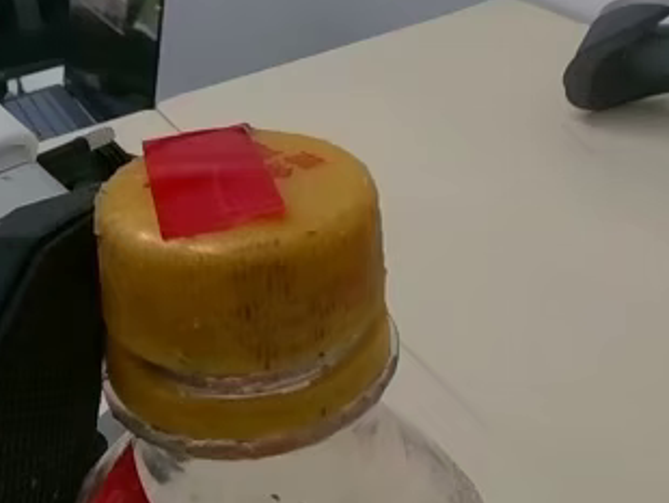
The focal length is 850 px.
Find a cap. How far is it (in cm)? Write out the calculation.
Pixel: (251, 331)
Edges: (105, 309), (383, 274)
Size in pixels = √((383 − 105)² + (309 − 274)²) = 280 px
Real size ≈ 2.7 cm
Depth = focal length × real size / size in pixels = 850 × 2.7 / 280 = 8.2 cm
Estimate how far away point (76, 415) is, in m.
0.078
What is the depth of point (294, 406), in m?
0.083
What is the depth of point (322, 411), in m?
0.085
